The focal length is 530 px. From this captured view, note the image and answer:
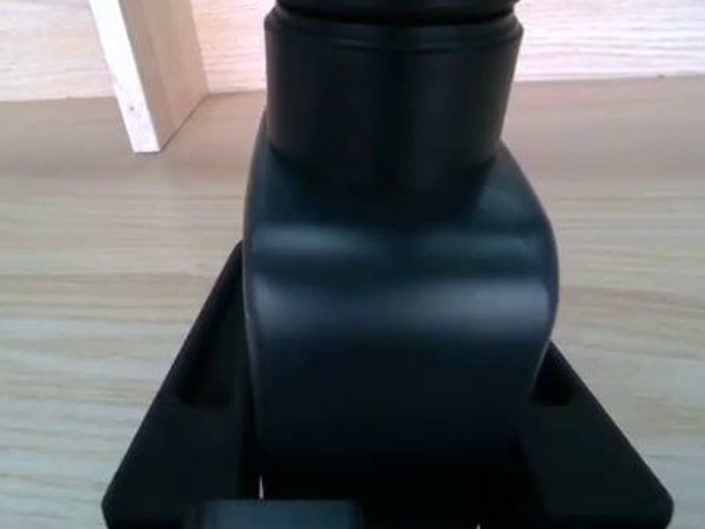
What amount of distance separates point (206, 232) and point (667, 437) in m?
0.19

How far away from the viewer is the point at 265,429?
0.07 meters

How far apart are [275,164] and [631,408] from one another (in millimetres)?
140

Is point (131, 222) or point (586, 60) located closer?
point (131, 222)

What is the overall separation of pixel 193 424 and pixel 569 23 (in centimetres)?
38.0

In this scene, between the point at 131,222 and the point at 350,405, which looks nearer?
the point at 350,405

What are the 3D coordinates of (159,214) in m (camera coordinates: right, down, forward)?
(-0.097, -0.025, 0.262)

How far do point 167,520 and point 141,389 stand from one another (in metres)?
0.12

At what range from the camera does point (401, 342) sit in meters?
0.06

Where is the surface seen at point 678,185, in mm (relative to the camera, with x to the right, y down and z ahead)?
(152, -37, 258)

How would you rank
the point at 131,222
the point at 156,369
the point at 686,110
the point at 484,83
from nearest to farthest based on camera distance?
the point at 484,83 < the point at 156,369 < the point at 131,222 < the point at 686,110

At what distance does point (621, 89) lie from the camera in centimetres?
35.2

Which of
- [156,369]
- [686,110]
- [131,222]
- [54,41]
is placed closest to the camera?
[156,369]

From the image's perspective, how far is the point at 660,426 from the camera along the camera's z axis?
15.6cm

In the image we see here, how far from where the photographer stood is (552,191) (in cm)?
26.0

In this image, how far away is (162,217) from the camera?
0.26 meters

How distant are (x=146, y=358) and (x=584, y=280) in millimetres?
166

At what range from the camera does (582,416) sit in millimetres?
84

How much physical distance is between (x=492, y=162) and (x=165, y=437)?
0.06 metres

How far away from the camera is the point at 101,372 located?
0.590ft

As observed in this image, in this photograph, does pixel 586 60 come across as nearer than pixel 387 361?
No

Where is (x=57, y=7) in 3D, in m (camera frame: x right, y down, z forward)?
(-0.215, -0.188, 0.374)

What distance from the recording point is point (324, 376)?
0.07m
